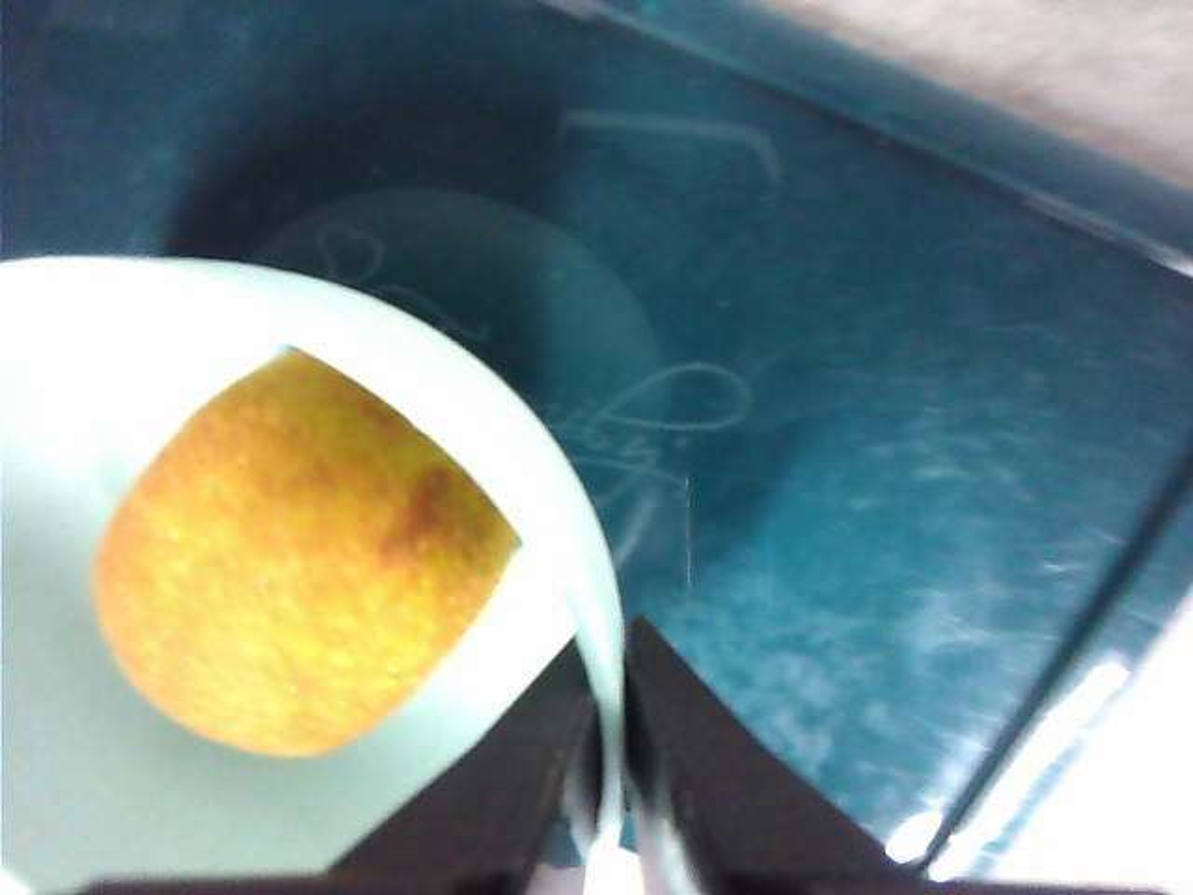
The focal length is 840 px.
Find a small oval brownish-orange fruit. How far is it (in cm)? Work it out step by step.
Position in the image: (301, 554)
Edges: (158, 457), (420, 681)
Span in the image = sqrt((420 - 158)^2 + (681 - 457)^2) = 345 px
True span: about 4.9 cm
Distance from the camera = focal length * true span / span in the image = 840 * 4.9 / 345 = 11.9 cm
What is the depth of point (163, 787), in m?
0.141
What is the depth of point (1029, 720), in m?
0.171
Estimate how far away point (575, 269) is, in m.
0.151
